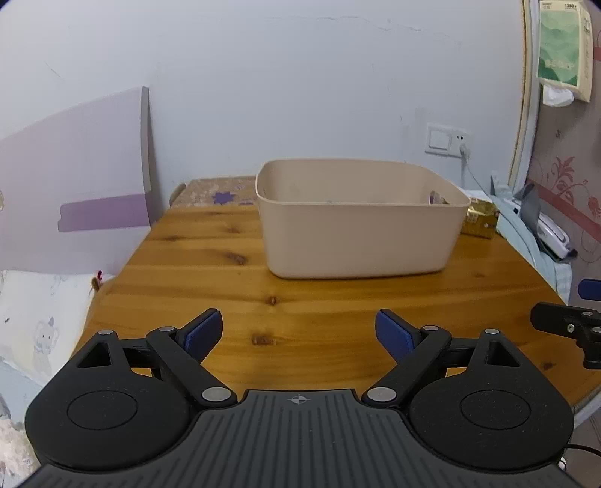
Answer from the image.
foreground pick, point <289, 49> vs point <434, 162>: point <289, 49>
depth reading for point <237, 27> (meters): 0.543
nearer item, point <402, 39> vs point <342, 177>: point <342, 177>
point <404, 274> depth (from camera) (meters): 0.385
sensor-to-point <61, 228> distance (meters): 0.660
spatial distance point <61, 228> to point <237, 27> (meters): 0.800
